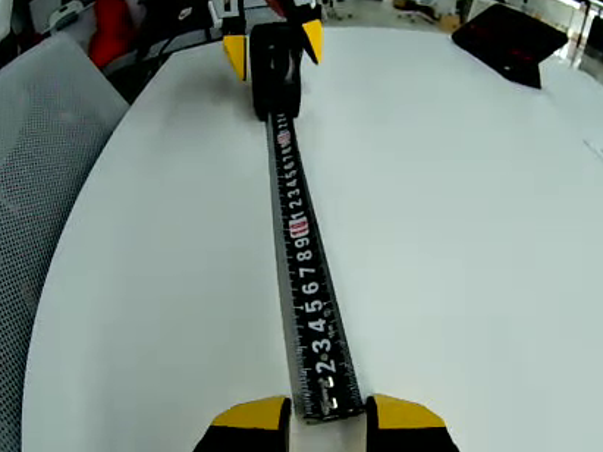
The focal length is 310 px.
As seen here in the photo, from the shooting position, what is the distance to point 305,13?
10.63 inches

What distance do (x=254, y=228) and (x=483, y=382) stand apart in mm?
158

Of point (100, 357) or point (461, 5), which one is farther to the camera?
point (461, 5)

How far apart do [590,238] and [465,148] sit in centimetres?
13.7

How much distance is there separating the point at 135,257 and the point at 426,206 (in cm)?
19.6

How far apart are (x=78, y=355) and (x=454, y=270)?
0.753 feet

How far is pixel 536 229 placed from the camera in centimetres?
18.0

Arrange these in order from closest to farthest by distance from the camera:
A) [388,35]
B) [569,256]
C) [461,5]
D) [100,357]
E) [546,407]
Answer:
[546,407], [100,357], [569,256], [388,35], [461,5]

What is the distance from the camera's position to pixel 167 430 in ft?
0.378

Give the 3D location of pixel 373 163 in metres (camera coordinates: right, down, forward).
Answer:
(0.054, -0.048, 0.228)

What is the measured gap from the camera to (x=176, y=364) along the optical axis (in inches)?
5.42

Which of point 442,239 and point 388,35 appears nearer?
point 442,239

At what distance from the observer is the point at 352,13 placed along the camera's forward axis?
3.353 m

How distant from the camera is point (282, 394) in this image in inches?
5.01

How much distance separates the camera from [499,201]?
0.651 ft

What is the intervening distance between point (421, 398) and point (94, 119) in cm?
41.8

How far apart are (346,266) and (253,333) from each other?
0.063 m

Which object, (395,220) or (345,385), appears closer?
(345,385)

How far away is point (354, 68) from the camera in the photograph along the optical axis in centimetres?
36.2

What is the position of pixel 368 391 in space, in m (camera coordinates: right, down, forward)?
(0.030, 0.075, 0.125)

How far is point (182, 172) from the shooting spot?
23.6 cm

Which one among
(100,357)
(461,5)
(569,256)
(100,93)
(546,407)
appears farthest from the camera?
(461,5)

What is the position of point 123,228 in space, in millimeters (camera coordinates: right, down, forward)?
(-129, 0, 200)
